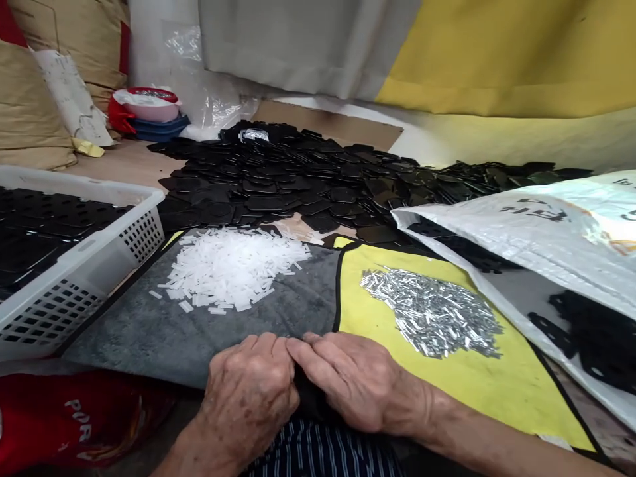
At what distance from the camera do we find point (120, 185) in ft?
0.801

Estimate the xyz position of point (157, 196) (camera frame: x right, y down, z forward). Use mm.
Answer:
(-221, -77, 246)

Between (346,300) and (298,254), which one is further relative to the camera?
(298,254)

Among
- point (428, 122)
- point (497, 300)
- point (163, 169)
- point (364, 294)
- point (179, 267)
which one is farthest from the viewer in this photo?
point (428, 122)

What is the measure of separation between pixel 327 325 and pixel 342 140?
819 millimetres

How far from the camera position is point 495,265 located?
43.7 cm

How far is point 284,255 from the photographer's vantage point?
0.346 meters

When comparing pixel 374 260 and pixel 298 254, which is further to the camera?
pixel 374 260

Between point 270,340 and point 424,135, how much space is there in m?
0.933

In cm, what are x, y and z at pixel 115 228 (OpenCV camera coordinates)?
(-22.5, -1.5, 18.9)

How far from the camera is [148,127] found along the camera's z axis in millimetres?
556

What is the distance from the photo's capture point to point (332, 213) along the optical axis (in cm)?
49.5

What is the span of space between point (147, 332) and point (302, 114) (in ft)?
2.926

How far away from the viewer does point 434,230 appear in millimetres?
463

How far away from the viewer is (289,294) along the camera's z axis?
30.6cm

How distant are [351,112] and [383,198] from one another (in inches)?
17.66

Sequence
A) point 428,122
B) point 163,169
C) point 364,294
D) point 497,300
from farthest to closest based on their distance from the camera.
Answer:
point 428,122
point 163,169
point 497,300
point 364,294

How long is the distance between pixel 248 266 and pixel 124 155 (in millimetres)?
638

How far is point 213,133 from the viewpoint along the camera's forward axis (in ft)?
2.115

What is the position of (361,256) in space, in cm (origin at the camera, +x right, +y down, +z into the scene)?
(7.5, 4.4, 40.1)

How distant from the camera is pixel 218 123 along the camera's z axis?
645mm

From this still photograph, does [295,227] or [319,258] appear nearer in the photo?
[319,258]

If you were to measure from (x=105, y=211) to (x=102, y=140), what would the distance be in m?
0.515
